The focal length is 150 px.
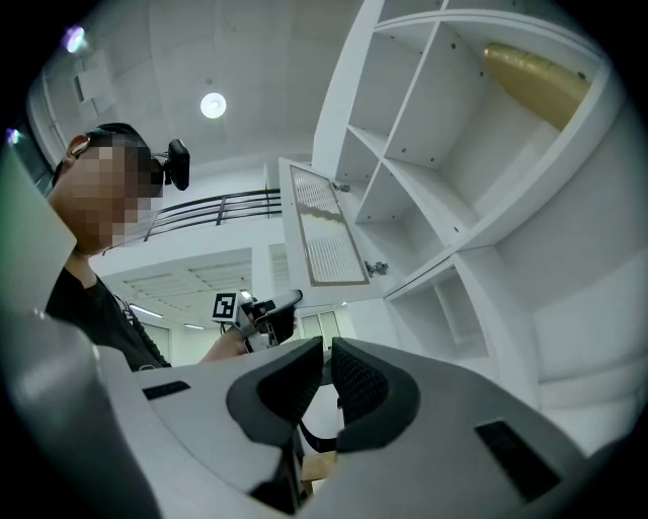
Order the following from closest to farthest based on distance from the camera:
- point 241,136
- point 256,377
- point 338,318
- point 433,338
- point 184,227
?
1. point 256,377
2. point 433,338
3. point 184,227
4. point 241,136
5. point 338,318

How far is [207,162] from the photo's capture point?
299.6 centimetres

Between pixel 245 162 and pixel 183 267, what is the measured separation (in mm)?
2899

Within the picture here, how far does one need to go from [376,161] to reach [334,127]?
3.267 ft

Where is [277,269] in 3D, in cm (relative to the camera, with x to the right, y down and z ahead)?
(-92.6, 18.4, 285.4)

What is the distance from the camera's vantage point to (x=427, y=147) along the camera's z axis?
0.356m

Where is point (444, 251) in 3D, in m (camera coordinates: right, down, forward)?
(0.231, -0.015, 0.253)

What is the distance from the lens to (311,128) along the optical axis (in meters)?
3.440

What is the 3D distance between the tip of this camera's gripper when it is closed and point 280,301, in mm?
207

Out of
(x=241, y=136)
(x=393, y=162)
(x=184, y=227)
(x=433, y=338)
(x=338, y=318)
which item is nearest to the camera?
(x=393, y=162)

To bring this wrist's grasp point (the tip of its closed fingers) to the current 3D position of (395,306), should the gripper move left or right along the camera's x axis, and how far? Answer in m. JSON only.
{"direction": "right", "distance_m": 0.231}

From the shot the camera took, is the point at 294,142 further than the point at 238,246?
Yes

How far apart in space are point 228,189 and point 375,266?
383.6 centimetres

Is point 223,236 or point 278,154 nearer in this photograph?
point 223,236

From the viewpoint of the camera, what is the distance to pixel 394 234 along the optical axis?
2.076 feet

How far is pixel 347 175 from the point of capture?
0.766 meters

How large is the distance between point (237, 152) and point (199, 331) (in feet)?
19.606

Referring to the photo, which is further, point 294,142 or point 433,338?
point 294,142

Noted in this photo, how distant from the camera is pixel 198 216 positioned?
219.1 centimetres

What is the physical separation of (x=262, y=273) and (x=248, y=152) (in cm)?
345.1

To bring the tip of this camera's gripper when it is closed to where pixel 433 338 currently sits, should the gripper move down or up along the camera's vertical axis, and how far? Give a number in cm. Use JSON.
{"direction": "down", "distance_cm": 21.5}

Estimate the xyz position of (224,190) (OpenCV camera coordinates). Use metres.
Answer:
(-2.348, -1.603, 2.965)

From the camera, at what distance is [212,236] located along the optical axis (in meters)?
1.807

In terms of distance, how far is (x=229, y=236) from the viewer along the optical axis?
1843 mm

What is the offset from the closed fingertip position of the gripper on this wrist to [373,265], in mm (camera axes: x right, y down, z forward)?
(177, -33, 432)

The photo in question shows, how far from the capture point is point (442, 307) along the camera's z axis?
0.483 metres

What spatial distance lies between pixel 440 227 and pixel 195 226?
3153 mm
